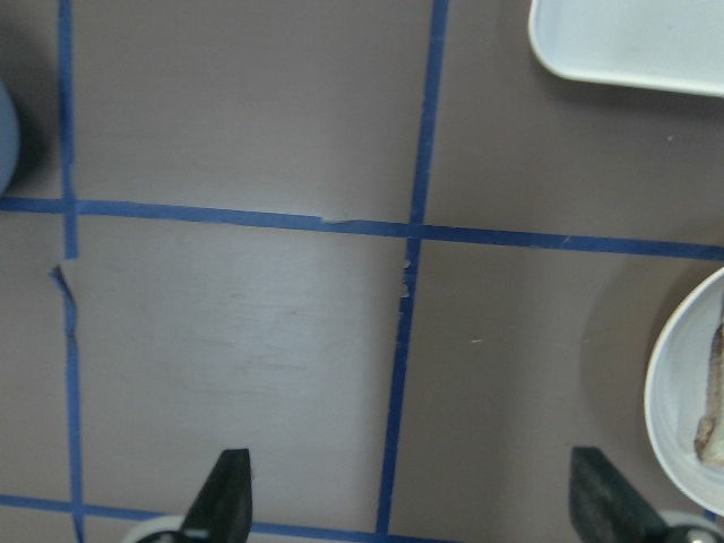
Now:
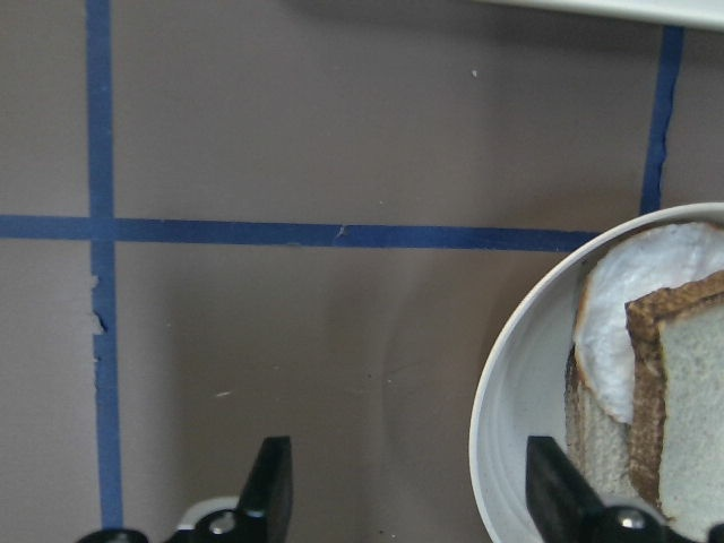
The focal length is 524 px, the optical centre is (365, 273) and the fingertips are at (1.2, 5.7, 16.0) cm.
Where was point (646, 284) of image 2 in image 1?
out of view
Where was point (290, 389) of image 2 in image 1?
[520, 342]
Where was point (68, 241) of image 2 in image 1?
[394, 237]
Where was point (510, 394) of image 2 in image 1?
[670, 357]
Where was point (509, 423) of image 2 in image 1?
[667, 377]
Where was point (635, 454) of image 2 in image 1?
out of view
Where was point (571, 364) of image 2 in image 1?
[718, 338]
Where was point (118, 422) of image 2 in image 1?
[407, 353]
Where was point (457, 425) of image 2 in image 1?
[630, 375]
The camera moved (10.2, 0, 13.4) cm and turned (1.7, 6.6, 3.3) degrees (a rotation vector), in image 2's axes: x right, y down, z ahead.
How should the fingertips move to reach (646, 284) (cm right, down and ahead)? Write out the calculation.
Match in image 1: out of view, so can't triangulate
Estimated depth ≈ 21.9 cm
Right of the camera = (x - centre x) × depth / focal length = (646 - 365) × 21.9 / 524 = 11.7 cm
Down from the camera = (y - centre y) × depth / focal length = (284 - 273) × 21.9 / 524 = 0.5 cm
From the fingertips = (right, down, depth) - fingertips = (11.7, 0.5, 21.9) - (1.2, 5.7, 16.0) = (10.5, -5.2, 5.9) cm
Between the fingers? no
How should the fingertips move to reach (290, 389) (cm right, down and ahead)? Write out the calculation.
Match in image 1: (520, 342)
Lens distortion: small
With the camera's turn undone = (520, 342) rotated by (-1.7, -6.6, -3.3) degrees = (461, 349)
Disparity in x = 461 - 290 = 171 px
Pixels from centre = 461 - 365 = 96 px
Depth = (focal length × move right - pixels from centre × move ahead) / disparity = (524 × 10.2 - 96 × 13.4) / 171 = (5344.8 - 1286.4) / 171 = 4058.4 / 171 = 23.7 cm
Right of the camera = (x - centre x) × depth / focal length = (290 - 365) × 23.7 / 524 = -3.4 cm
Down from the camera = (y - centre y) × depth / focal length = (389 - 273) × 23.7 / 524 = 5.2 cm
From the fingertips = (right, down, depth) - fingertips = (-3.4, 5.2, 23.7) - (1.2, 5.7, 16.0) = (-4.6, -0.5, 7.7) cm
Between the fingers? no
